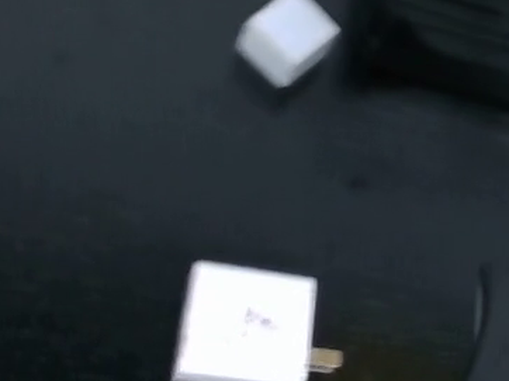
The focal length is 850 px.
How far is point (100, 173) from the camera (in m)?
0.41
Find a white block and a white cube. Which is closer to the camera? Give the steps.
White block: pixel (245, 328), depth ≈ 36.3 cm
White cube: pixel (286, 35), depth ≈ 44.0 cm
Comparison: 36.3 < 44.0
Closer to the camera: white block
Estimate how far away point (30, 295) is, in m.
0.37
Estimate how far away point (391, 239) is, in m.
0.44
